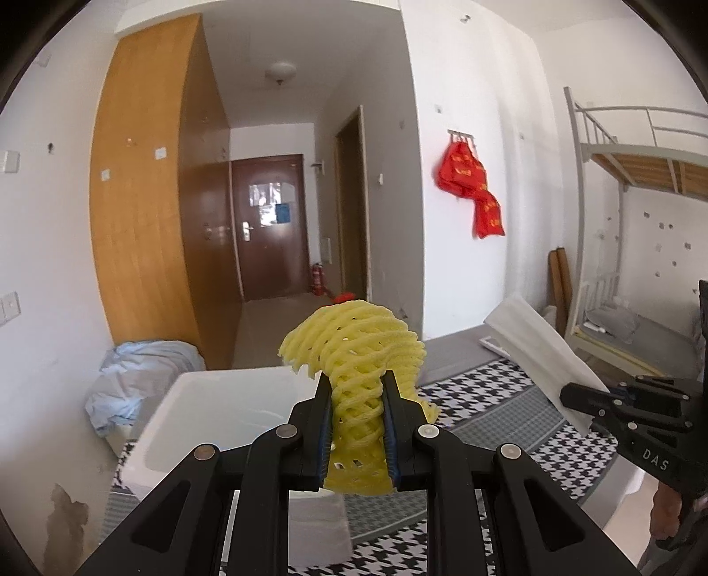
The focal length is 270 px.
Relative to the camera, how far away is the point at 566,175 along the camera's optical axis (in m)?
1.678

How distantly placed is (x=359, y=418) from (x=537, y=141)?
2450 millimetres

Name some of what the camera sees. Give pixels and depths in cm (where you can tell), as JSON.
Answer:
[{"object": "bunk bed", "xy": [637, 169]}, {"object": "open white foam box", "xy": [213, 399], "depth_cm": 27.1}, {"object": "yellow foam net sleeve", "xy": [354, 350]}, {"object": "white sheet", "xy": [540, 350], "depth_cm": 16.2}]

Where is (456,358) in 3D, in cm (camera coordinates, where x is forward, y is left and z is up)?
(58.9, -23.1, -11.5)

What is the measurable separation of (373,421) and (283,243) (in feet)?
12.536

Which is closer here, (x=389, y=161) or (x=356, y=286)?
(x=389, y=161)

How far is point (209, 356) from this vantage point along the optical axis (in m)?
1.399

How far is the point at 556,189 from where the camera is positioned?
67.49 inches

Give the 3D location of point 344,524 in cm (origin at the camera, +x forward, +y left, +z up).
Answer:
(19.1, 1.0, -19.7)

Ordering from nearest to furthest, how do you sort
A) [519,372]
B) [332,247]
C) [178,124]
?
[519,372]
[178,124]
[332,247]

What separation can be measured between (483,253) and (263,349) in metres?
1.924

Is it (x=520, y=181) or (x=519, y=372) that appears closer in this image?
(x=519, y=372)

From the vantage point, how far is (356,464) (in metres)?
0.099

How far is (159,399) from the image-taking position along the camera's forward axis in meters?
0.462

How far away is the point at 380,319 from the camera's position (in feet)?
0.388

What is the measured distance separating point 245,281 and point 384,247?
2.446 m

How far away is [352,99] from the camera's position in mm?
1924

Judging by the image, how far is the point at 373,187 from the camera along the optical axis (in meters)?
1.895
